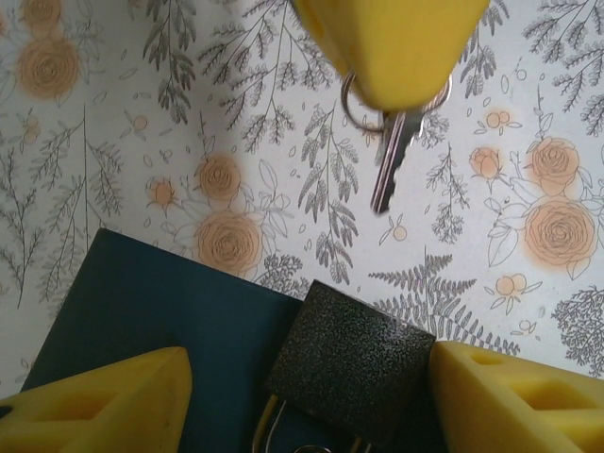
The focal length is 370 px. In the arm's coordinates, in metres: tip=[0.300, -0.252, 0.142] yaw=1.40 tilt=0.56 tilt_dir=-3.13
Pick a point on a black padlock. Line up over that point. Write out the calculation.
Black padlock: at (353, 362)
Going straight down, the gripper lands at: (312, 361)
Offset right in the image ≈ 0.011 m
Offset up in the image ≈ 0.002 m
Image right, in the arm's axes = (cos(yaw), sin(yaw)) = (cos(1.40), sin(1.40)) = (0.170, 0.985)
Image up, in the arm's axes = (-sin(yaw), cos(yaw)) = (-0.985, 0.170)
Move = offset right × image right + offset up × image up = 0.011 × (0.170, 0.985) + 0.002 × (-0.985, 0.170) = (0.000, 0.011) m
Goal = tip + move = (0.300, -0.252) + (0.000, 0.011) = (0.300, -0.241) m
Length of the move = √(0.000² + 0.011²) = 0.011 m
Lined up before the move (within 0.02 m)? 0.011 < 0.02, so yes
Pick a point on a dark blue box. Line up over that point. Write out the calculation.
Dark blue box: at (141, 302)
Going straight down, the gripper lands at: (312, 361)
Offset right in the image ≈ -0.045 m
Offset up in the image ≈ 0.016 m
Image right, in the arm's axes = (cos(yaw), sin(yaw)) = (cos(1.40), sin(1.40)) = (0.170, 0.985)
Image up, in the arm's axes = (-sin(yaw), cos(yaw)) = (-0.985, 0.170)
Move = offset right × image right + offset up × image up = -0.045 × (0.170, 0.985) + 0.016 × (-0.985, 0.170) = (-0.023, -0.042) m
Goal = tip + move = (0.300, -0.252) + (-0.023, -0.042) = (0.277, -0.294) m
Length of the move = √((-0.023)² + (-0.042)²) = 0.048 m
Lined up before the move (within 0.02 m)? 0.048 ≥ 0.02, so no
